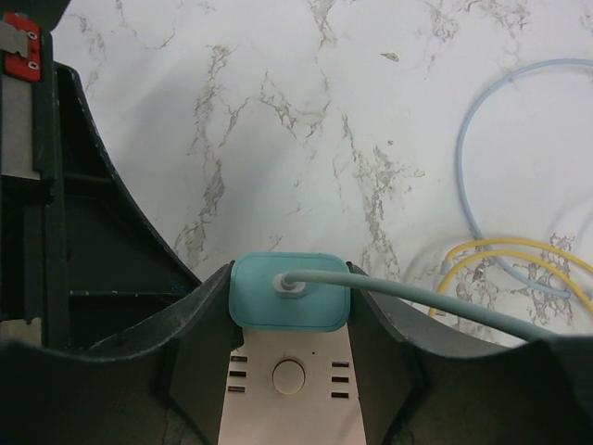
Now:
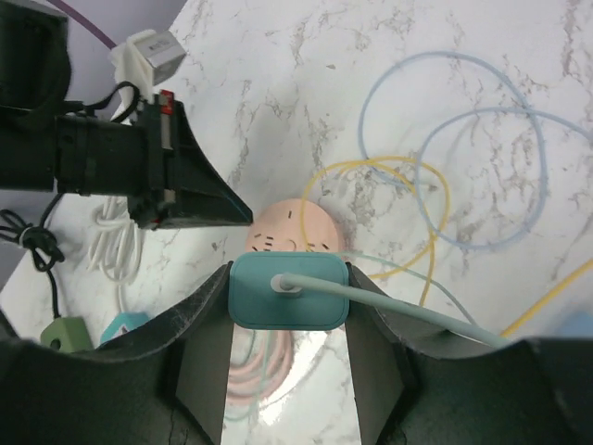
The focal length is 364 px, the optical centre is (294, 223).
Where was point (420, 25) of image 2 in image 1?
[539, 20]
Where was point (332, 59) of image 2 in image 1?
[391, 44]
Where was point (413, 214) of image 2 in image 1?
hidden
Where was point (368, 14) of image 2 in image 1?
out of view
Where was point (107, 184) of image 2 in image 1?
moved
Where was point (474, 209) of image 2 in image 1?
out of view
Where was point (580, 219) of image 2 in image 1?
out of view
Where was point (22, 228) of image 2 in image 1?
out of view
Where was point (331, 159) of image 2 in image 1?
[403, 231]
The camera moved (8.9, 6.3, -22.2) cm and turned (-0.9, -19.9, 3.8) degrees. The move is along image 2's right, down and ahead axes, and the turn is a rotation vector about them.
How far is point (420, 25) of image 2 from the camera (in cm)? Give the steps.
Same point in image 1: (539, 20)
Lens distortion: small
Without the rotation = (539, 20) rotated by (0.9, 19.9, -3.8) degrees = (773, -98)
Parallax in x = 773 − 420 = 353 px
Pixels from centre = 773 − 294 = 479 px
Depth = (focal length × move right − pixels from centre × move ahead) ÷ parallax = (364 × 8.9 − 479 × (-22.2)) ÷ 353 = (3239.6 − (-10633.8)) ÷ 353 = 13873.4 ÷ 353 = 39.3 cm
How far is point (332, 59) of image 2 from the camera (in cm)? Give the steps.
Same point in image 1: (391, 44)
Lens distortion: small
Without the rotation = (391, 44) rotated by (0.9, 19.9, -3.8) degrees = (533, -6)
Parallax in x = 533 − 332 = 201 px
Pixels from centre = 533 − 294 = 239 px
Depth = (focal length × move right − pixels from centre × move ahead) ÷ parallax = (364 × 8.9 − 239 × (-22.2)) ÷ 201 = (3239.6 − (-5305.8)) ÷ 201 = 8545.4 ÷ 201 = 42.5 cm
